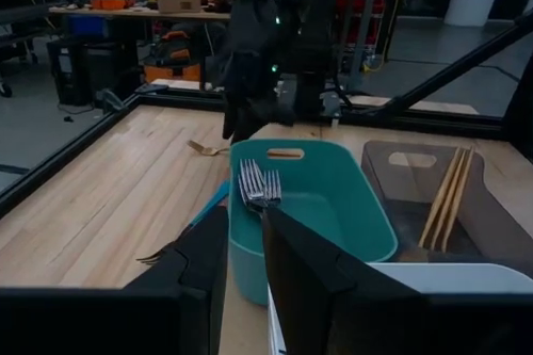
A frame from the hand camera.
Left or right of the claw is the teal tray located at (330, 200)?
It's right for the teal tray located at (330, 200).
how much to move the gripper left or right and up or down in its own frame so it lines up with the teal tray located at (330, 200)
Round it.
The gripper should go 14 cm right and 14 cm down.
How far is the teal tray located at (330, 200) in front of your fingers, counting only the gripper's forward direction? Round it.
It's 32 cm.
